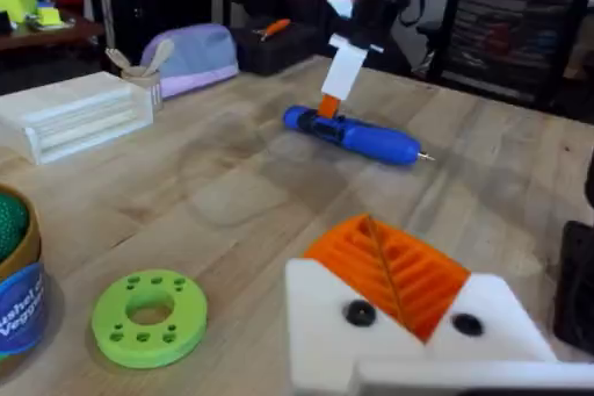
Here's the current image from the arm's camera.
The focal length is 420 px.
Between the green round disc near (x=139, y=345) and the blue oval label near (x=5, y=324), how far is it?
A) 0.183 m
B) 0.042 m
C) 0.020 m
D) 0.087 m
D)

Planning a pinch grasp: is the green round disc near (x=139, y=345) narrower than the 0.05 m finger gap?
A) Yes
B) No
B)

